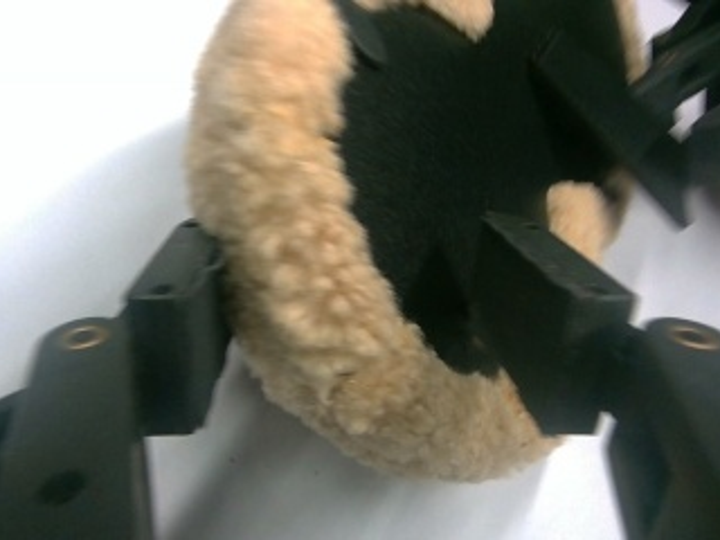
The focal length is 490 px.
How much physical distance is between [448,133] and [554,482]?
0.338 feet

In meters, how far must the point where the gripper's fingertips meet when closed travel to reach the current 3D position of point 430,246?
0.023

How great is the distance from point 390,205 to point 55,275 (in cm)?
8.6

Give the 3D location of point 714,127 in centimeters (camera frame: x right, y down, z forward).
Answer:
(12.2, -5.0, 17.8)

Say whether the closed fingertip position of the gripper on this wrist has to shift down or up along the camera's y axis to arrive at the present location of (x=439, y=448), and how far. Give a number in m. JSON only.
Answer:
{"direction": "down", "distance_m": 0.040}

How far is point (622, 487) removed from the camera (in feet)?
0.247

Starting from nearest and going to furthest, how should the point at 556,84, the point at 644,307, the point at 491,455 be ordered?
the point at 491,455
the point at 556,84
the point at 644,307

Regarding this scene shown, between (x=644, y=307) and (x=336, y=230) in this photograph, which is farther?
(x=644, y=307)

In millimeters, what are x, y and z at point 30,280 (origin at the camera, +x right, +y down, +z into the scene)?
(-82, 3, 115)

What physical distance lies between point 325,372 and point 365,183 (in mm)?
44

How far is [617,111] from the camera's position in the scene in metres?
0.177

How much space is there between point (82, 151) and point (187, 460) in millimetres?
97

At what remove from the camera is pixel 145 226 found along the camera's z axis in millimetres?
136

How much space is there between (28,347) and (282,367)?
0.211ft

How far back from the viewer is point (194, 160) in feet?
0.303

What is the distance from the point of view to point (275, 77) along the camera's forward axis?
0.299 ft

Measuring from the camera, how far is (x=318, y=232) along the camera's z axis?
88 mm

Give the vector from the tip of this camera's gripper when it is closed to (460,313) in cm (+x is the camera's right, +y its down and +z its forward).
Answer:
(2.7, 1.5, 1.2)

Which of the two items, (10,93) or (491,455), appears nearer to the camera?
(491,455)

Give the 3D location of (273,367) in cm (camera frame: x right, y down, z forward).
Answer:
(-1.6, 1.8, 8.9)

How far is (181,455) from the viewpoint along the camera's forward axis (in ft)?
0.352

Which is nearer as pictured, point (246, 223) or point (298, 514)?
point (246, 223)

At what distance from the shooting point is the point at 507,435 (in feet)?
0.352

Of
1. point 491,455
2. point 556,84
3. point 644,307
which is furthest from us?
point 644,307

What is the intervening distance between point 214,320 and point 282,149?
33mm

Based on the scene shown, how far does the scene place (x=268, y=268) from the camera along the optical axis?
8.6 centimetres

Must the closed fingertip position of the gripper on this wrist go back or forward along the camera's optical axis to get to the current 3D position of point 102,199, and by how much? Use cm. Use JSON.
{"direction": "forward", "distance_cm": 2.7}
